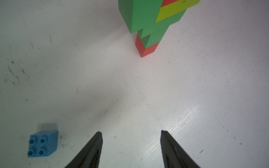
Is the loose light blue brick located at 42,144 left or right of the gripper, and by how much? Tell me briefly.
Something like 5.6 in to the left.

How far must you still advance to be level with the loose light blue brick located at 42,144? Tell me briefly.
Still 1.1 in.

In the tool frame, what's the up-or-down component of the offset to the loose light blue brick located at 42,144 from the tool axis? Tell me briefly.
Move 2.3 in down.

